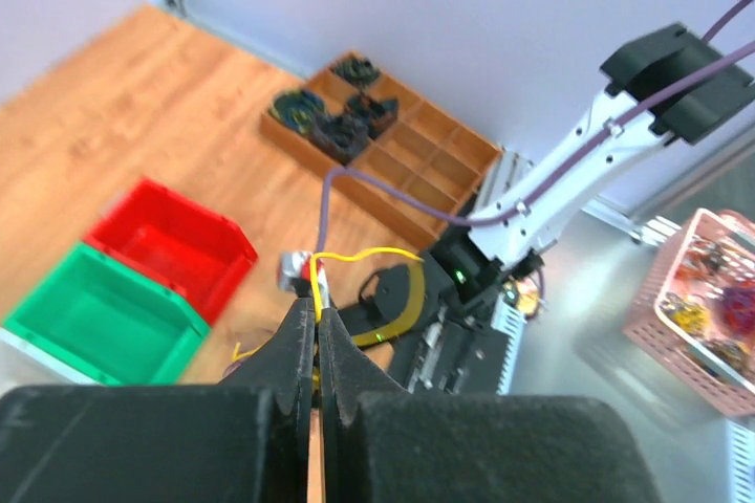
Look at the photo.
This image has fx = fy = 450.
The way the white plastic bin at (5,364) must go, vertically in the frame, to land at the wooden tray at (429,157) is up.
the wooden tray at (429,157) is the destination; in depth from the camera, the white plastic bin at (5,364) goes farther
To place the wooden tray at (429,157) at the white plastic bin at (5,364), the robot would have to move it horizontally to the left in the image.
